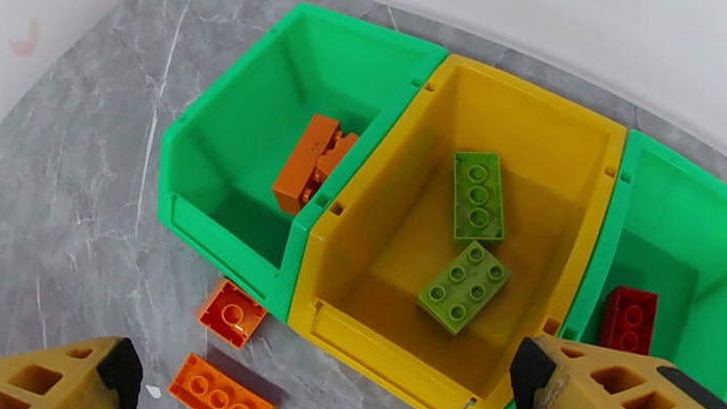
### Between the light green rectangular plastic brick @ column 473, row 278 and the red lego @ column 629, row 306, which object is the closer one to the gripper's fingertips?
light green rectangular plastic brick

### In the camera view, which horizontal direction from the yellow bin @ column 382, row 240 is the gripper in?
left

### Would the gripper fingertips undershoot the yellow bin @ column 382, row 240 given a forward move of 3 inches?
yes

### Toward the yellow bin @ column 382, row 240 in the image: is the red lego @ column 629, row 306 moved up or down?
up

